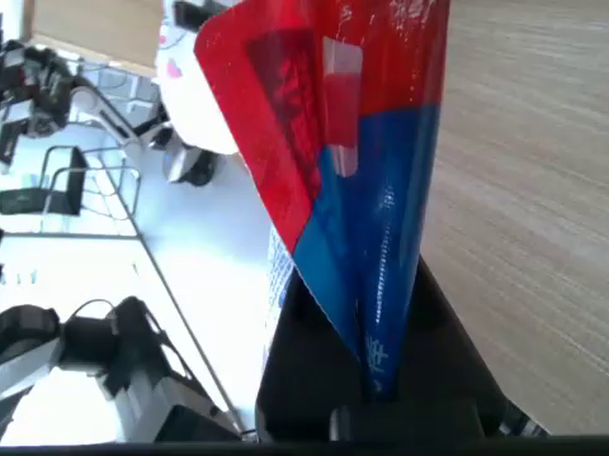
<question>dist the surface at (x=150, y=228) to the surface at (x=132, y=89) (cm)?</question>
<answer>90.7cm</answer>
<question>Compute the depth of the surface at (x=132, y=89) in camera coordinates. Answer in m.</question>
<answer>2.605m</answer>
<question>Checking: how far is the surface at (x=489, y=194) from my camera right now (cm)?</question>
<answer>32.6cm</answer>
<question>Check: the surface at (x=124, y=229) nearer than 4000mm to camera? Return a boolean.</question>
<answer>true</answer>
